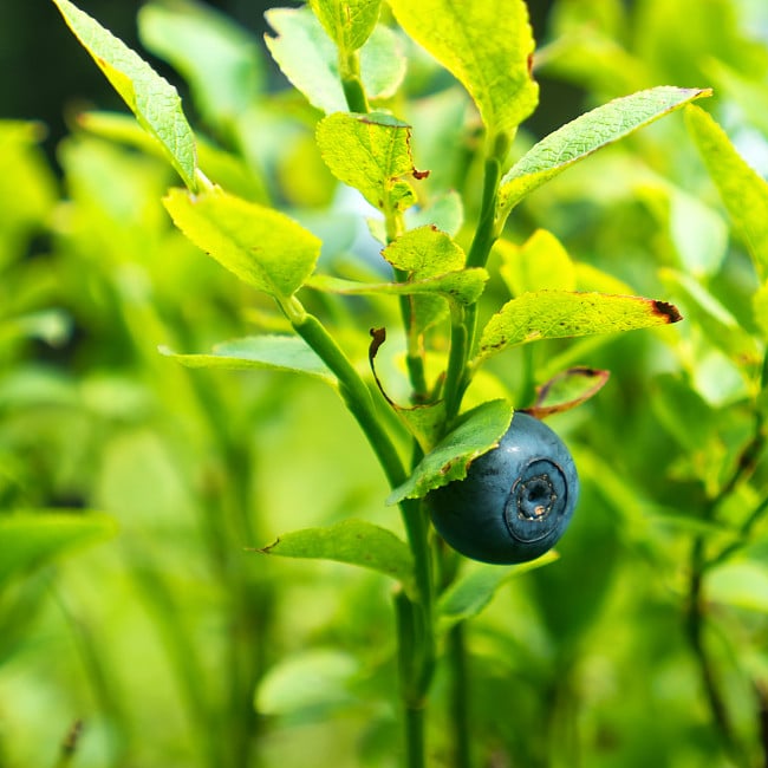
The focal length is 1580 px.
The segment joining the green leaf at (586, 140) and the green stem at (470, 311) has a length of 0.011 metres.
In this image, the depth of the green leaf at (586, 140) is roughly 0.078 metres.
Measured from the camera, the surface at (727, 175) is 0.092 metres away.
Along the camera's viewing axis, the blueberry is 0.083 metres out.
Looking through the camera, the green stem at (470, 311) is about 0.081 metres away.
